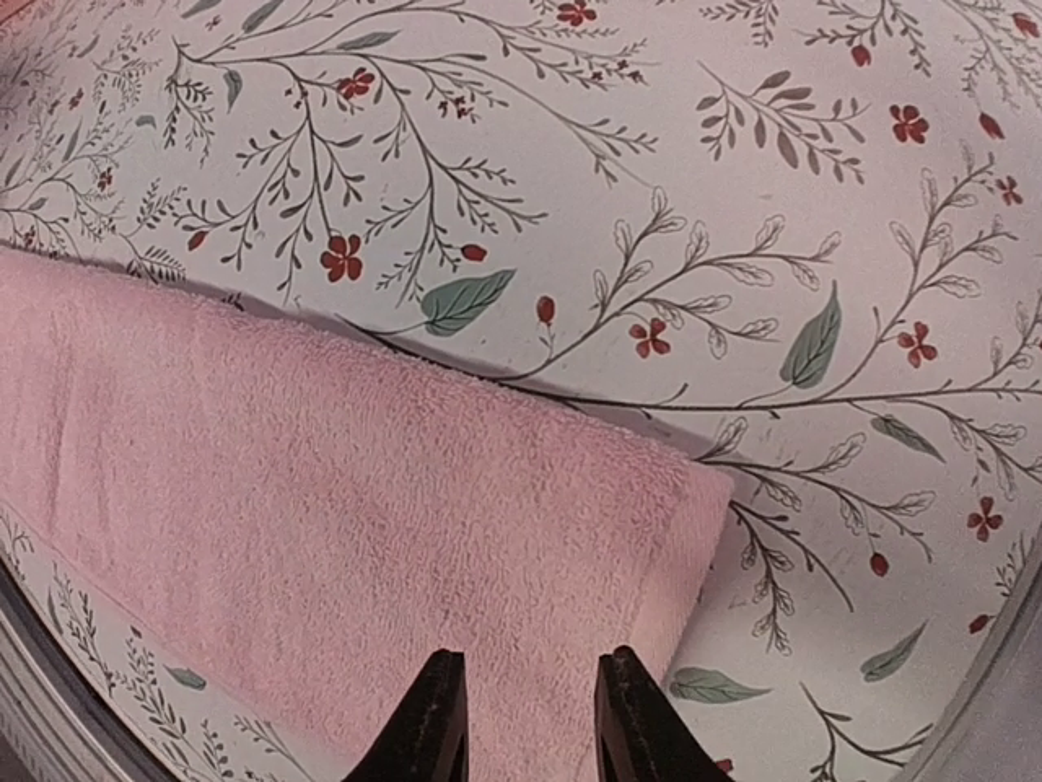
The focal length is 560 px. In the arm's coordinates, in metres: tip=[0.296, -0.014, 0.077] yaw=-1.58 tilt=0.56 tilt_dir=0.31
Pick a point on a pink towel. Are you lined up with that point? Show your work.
Pink towel: pixel (316, 509)
Where the gripper would land: (574, 579)
Gap right in the image ~ -0.089 m
Gap up in the image ~ 0.019 m
Image right, in the arm's axes = (cos(yaw), sin(yaw)) = (cos(-1.58), sin(-1.58)) = (-0.009, -1.000)
Image up, in the arm's axes = (-sin(yaw), cos(yaw)) = (1.000, -0.009)
Move = gap right * image right + gap up * image up = -0.089 * (-0.009, -1.000) + 0.019 * (1.000, -0.009) = (0.020, 0.089) m
Target = tip + move = (0.296, -0.014) + (0.020, 0.089) = (0.316, 0.075) m
Length of the move = sqrt(0.020**2 + 0.089**2) = 0.091 m
Lined up (within 0.02 m)? 0.091 >= 0.02, so no
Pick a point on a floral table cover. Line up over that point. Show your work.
Floral table cover: pixel (736, 228)
Where the gripper would land: (574, 579)
Gap right in the image ~ 0.054 m
Gap up in the image ~ 0.105 m
Image right, in the arm's axes = (cos(yaw), sin(yaw)) = (cos(-1.58), sin(-1.58)) = (-0.009, -1.000)
Image up, in the arm's axes = (-sin(yaw), cos(yaw)) = (1.000, -0.009)
Move = gap right * image right + gap up * image up = 0.054 * (-0.009, -1.000) + 0.105 * (1.000, -0.009) = (0.105, -0.055) m
Target = tip + move = (0.296, -0.014) + (0.105, -0.055) = (0.401, -0.069) m
Length of the move = sqrt(0.105**2 + (-0.055)**2) = 0.119 m
Lined up to begin with (within 0.02 m)? 0.119 >= 0.02, so no
